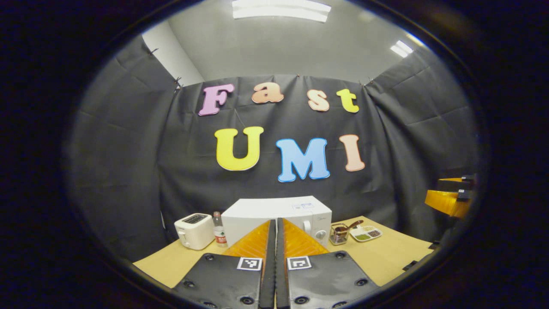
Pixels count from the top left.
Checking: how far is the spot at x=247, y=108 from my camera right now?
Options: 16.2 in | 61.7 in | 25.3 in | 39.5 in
39.5 in
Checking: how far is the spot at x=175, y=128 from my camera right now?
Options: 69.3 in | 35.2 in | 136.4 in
35.2 in
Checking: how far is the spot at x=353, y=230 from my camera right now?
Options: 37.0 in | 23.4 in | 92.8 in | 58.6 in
23.4 in
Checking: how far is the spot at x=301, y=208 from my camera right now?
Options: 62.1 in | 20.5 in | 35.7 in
20.5 in
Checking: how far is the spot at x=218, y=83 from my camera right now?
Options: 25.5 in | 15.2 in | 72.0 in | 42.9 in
42.9 in
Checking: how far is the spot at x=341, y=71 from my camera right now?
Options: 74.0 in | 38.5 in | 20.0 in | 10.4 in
74.0 in
